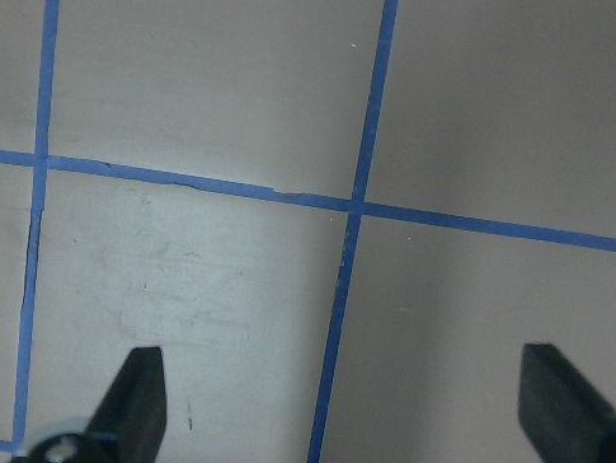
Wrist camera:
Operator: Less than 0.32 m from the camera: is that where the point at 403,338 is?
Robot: no
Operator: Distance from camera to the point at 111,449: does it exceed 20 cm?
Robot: no
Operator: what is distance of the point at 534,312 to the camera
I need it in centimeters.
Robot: 46.2 cm
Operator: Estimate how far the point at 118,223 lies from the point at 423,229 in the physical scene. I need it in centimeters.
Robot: 23.1 cm
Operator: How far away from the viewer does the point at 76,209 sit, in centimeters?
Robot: 44.7 cm
